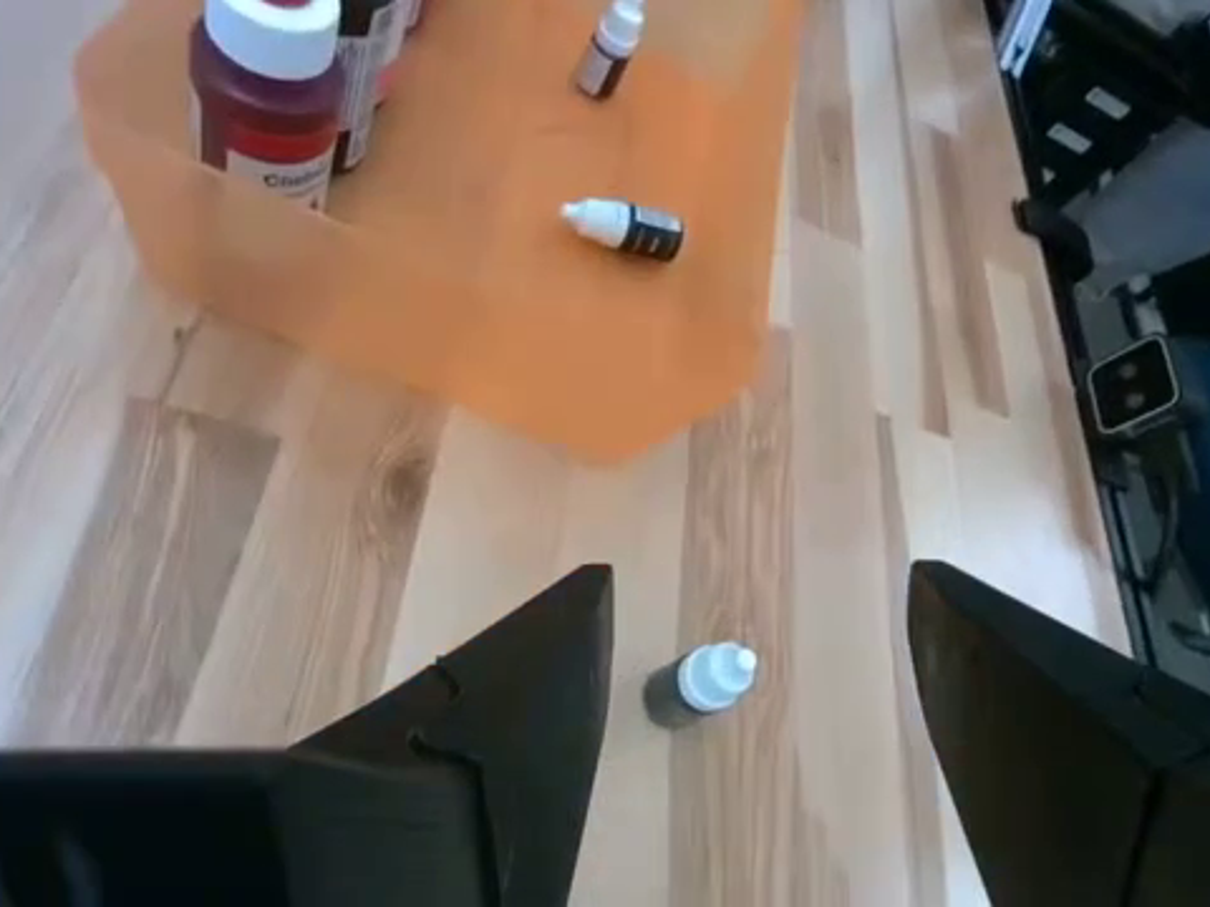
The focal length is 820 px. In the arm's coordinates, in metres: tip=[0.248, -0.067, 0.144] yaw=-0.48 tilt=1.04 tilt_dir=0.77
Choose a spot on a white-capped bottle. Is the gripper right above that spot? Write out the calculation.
White-capped bottle: pixel (697, 689)
Where the gripper would land: (468, 813)
Gap right in the image: about 0.051 m
Gap up in the image: about 0.032 m
Image right, in the arm's axes = (cos(yaw), sin(yaw)) = (cos(-0.48), sin(-0.48)) = (0.887, -0.462)
Image up, in the arm's axes = (-sin(yaw), cos(yaw)) = (0.462, 0.887)
Move = gap right * image right + gap up * image up = 0.051 * (0.887, -0.462) + 0.032 * (0.462, 0.887) = (0.060, 0.005) m
New position = tip + move = (0.248, -0.067) + (0.060, 0.005) = (0.308, -0.062) m
Distance to move = sqrt(0.060^2 + 0.005^2) = 0.060 m
Lined up (within 0.02 m)? 0.060 >= 0.02, so no
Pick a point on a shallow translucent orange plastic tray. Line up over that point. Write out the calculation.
Shallow translucent orange plastic tray: pixel (439, 285)
Where the gripper would land: (468, 813)
Gap right in the image: about -0.044 m
Gap up in the image: about 0.113 m
Image right, in the arm's axes = (cos(yaw), sin(yaw)) = (cos(-0.48), sin(-0.48)) = (0.887, -0.462)
Image up, in the arm's axes = (-sin(yaw), cos(yaw)) = (0.462, 0.887)
Move = gap right * image right + gap up * image up = -0.044 * (0.887, -0.462) + 0.113 * (0.462, 0.887) = (0.013, 0.121) m
New position = tip + move = (0.248, -0.067) + (0.013, 0.121) = (0.261, 0.054) m
Distance to move = sqrt(0.013^2 + 0.121^2) = 0.122 m
Lined up before the move (within 0.02 m)? 0.122 >= 0.02, so no
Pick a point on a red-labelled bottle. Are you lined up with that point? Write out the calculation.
Red-labelled bottle: pixel (265, 66)
Where the gripper would land: (468, 813)
Gap right in the image: about -0.095 m
Gap up in the image: about 0.133 m
Image right, in the arm's axes = (cos(yaw), sin(yaw)) = (cos(-0.48), sin(-0.48)) = (0.887, -0.462)
Image up, in the arm's axes = (-sin(yaw), cos(yaw)) = (0.462, 0.887)
Move = gap right * image right + gap up * image up = -0.095 * (0.887, -0.462) + 0.133 * (0.462, 0.887) = (-0.023, 0.162) m
New position = tip + move = (0.248, -0.067) + (-0.023, 0.162) = (0.225, 0.095) m
Distance to move = sqrt((-0.023)^2 + 0.162^2) = 0.164 m
Lined up (within 0.02 m)? 0.164 >= 0.02, so no
